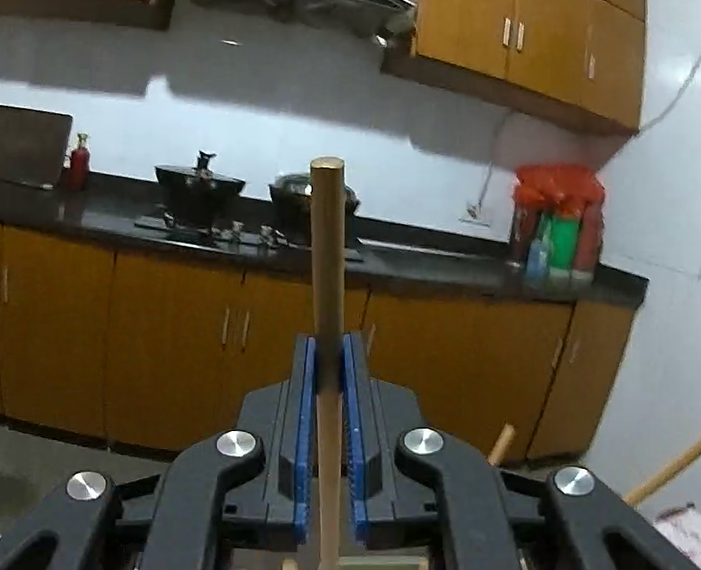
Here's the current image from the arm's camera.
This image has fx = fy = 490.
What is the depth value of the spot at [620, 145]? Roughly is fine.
1.9 meters.

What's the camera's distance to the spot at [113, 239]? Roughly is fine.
1.3 meters.

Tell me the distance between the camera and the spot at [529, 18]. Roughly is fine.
1.6 meters.

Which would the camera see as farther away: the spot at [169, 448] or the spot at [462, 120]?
The spot at [462, 120].

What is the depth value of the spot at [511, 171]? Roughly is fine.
2.1 meters.

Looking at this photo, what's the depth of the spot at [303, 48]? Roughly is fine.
1.8 meters.

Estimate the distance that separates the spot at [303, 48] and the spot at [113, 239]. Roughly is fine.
1.1 meters.

